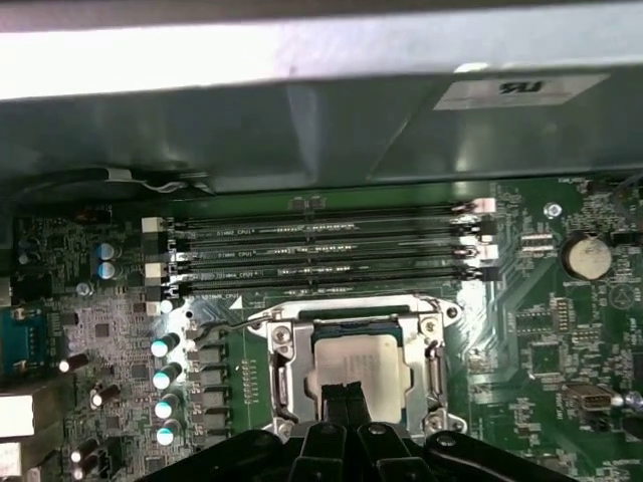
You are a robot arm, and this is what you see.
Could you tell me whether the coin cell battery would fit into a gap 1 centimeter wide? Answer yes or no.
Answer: no
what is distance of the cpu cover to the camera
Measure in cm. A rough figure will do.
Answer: That's 18 centimeters.
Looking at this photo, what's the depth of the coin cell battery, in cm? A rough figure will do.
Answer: Somewhere near 19 centimeters.
